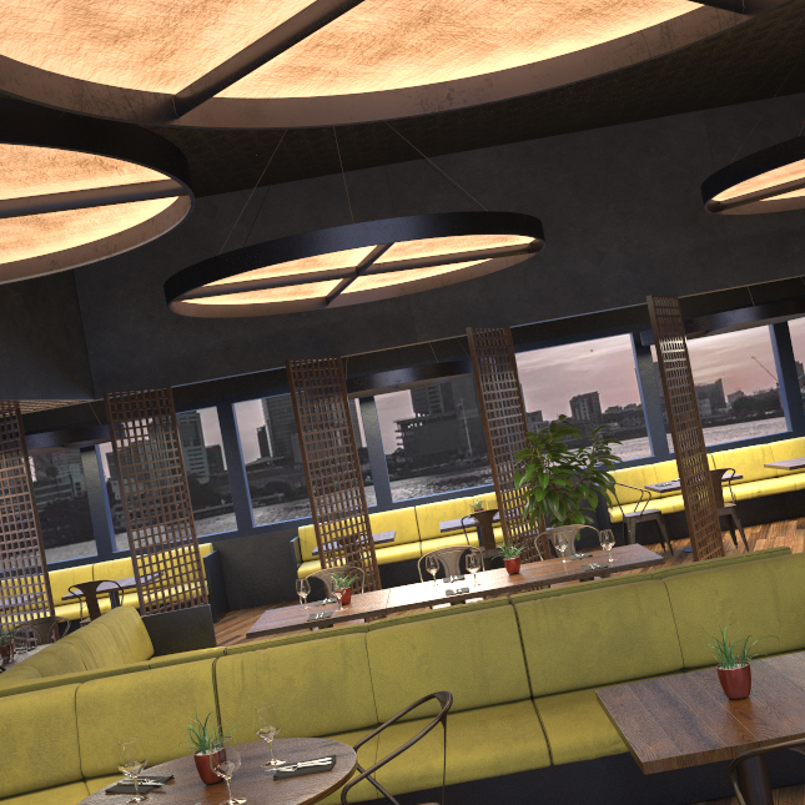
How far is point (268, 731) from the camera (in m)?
3.906
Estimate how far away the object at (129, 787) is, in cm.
396.5
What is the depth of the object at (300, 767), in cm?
381.9
